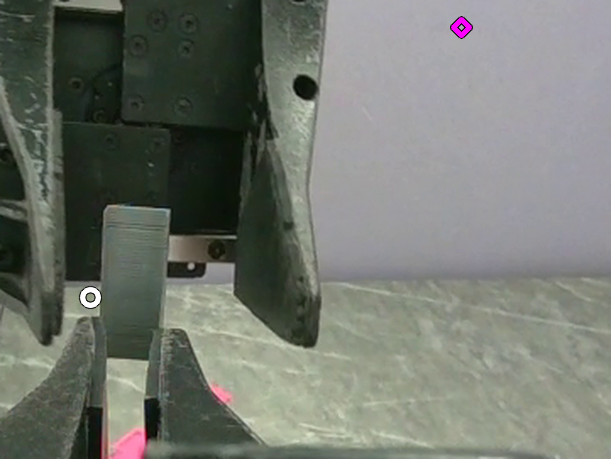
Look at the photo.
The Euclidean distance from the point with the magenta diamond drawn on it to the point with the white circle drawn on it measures 43 cm.
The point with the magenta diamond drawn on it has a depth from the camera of 72 cm.
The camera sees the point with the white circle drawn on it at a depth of 70 cm.
